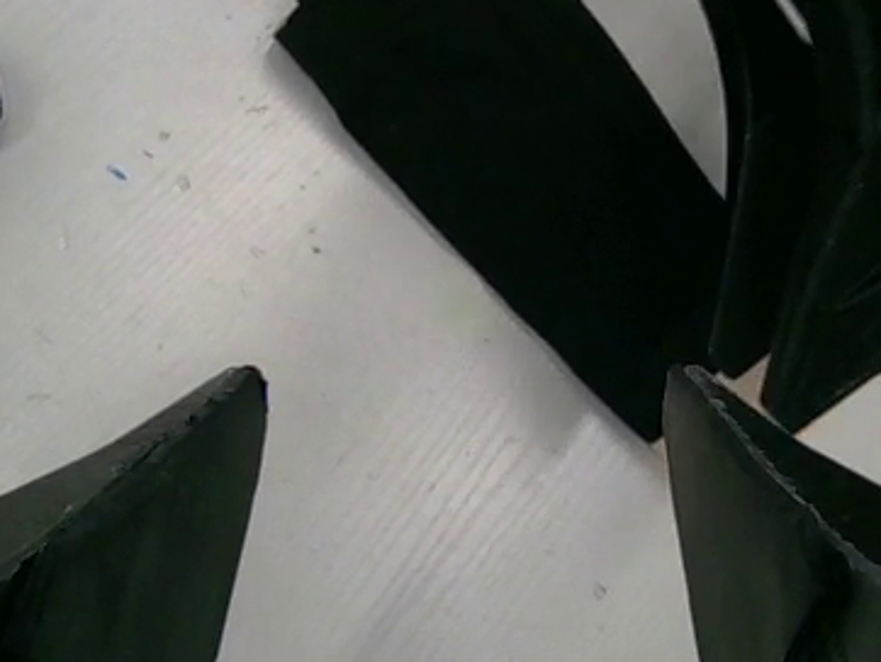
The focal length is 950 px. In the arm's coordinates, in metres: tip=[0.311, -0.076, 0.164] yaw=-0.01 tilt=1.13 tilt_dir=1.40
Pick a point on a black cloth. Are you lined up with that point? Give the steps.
Black cloth: pixel (458, 57)
Spot straight below the gripper: (324, 432)
Error right in the picture ≈ 0.037 m
Error up in the picture ≈ 0.125 m
Picture right, in the arm's axes = (cos(yaw), sin(yaw)) = (cos(-0.01), sin(-0.01)) = (1.000, -0.010)
Picture up, in the arm's axes = (-sin(yaw), cos(yaw)) = (0.010, 1.000)
Move = error right × picture right + error up × picture up = 0.037 × (1.000, -0.010) + 0.125 × (0.010, 1.000) = (0.038, 0.125) m
Goal = tip + move = (0.311, -0.076) + (0.038, 0.125) = (0.349, 0.049) m
Distance to move = √(0.038² + 0.125²) = 0.131 m
Lined up (within 0.02 m)? 0.131 ≥ 0.02, so no
